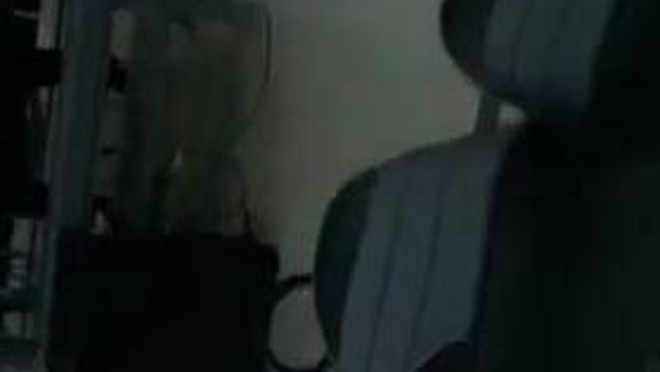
the point at <93, 129> z-depth (feet) = 7.8
viewer distance to the point at <178, 200> (feet) = 9.4
the point at <275, 41> ↔ the point at <57, 152> distance (feet) = 2.3
depth reading for the point at <34, 110> (feet) = 8.0
direct distance the point at <34, 162>–the point at <93, 129> (feet) = 0.8
closest between the point at <57, 152> and the point at <150, 72> = point at <57, 152>
lens-to-point at <275, 41> distance (feet) = 8.3
est. distance the point at <34, 110> to the point at <178, 200> (feet) = 1.9
